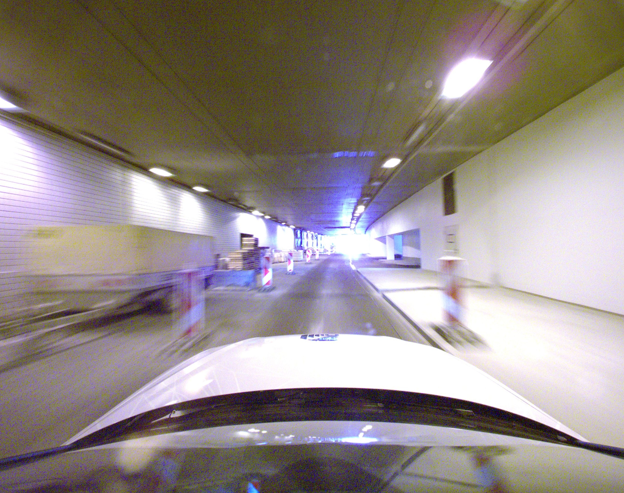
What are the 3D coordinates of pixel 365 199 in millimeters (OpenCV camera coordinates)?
(3254, -2803, 14079)

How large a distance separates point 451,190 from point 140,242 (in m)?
10.4

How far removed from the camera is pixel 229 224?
15737 millimetres

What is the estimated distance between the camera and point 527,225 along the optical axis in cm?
584

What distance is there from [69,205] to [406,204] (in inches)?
612

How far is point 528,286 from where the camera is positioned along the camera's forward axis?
19.3 ft

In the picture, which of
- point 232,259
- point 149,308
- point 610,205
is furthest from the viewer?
point 232,259

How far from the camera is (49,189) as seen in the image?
5.77 m

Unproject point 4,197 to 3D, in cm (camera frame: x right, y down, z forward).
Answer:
(-636, -100, 497)

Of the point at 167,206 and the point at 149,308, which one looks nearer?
the point at 149,308

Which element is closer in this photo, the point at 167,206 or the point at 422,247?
the point at 167,206

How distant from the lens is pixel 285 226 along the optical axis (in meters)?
31.2

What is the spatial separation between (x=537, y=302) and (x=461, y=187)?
503 cm

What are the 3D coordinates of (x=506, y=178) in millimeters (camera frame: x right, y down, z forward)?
(5455, -1864, 6432)

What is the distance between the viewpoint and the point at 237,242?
55.2 ft

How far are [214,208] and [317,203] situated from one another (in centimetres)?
657

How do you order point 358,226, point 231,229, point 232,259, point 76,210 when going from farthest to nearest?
1. point 358,226
2. point 231,229
3. point 232,259
4. point 76,210

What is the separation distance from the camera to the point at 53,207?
230 inches

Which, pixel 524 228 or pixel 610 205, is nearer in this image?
pixel 610 205

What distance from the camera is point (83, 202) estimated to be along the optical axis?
6566 millimetres

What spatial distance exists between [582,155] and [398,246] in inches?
956

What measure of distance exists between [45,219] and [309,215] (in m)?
17.9

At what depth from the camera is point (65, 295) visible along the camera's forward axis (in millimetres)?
4365
